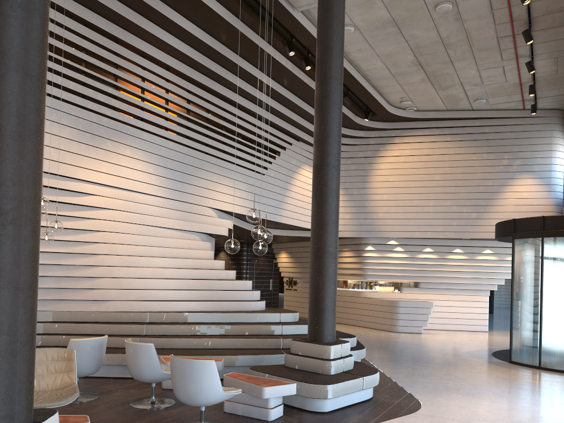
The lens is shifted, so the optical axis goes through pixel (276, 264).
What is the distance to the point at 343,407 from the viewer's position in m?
5.89

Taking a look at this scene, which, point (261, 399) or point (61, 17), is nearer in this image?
point (261, 399)

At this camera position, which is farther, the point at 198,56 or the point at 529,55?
the point at 529,55

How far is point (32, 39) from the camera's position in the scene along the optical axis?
2.63m

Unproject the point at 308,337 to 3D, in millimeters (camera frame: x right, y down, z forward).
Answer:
(425, 979, 6487)

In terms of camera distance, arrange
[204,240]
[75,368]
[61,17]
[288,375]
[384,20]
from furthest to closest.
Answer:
1. [204,240]
2. [384,20]
3. [61,17]
4. [288,375]
5. [75,368]

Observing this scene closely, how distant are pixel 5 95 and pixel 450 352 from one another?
986 cm

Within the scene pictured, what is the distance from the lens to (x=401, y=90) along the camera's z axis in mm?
11878

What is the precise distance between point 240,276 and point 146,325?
11.8 m

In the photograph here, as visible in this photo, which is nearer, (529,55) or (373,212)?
(529,55)

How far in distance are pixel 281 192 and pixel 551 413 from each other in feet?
26.7

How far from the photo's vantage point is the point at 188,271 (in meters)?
8.41

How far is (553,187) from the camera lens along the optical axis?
1277cm

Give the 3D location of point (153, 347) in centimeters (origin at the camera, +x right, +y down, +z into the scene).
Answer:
(-139, 94, 550)

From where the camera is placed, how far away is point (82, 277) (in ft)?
25.5

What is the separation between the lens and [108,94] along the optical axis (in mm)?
7663

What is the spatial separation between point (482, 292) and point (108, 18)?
12.3 meters

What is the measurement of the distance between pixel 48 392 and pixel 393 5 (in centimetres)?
778

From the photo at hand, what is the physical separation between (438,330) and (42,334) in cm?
1114

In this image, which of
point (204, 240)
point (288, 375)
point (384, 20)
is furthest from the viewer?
point (204, 240)

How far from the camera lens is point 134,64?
821cm

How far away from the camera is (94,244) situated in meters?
7.51

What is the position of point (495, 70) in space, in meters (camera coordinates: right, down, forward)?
(4.78, -4.21, 10.57)
